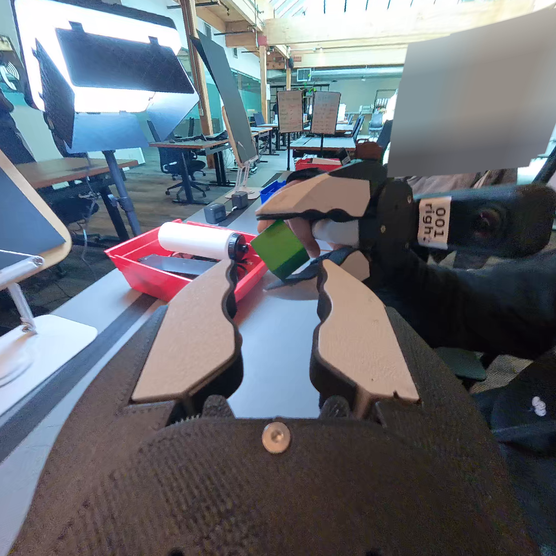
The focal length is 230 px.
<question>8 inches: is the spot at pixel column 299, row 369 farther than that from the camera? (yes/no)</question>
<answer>yes</answer>
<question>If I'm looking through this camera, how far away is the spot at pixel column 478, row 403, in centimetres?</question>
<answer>approximately 32.8 centimetres</answer>
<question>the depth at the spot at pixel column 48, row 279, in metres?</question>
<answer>approximately 1.814 metres</answer>
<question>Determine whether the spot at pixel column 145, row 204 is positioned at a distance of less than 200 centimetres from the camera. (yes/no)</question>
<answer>no</answer>
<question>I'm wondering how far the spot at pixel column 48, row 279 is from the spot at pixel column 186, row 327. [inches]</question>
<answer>approximately 97.1 inches</answer>
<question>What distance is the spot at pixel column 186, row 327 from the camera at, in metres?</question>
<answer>approximately 0.082 metres</answer>
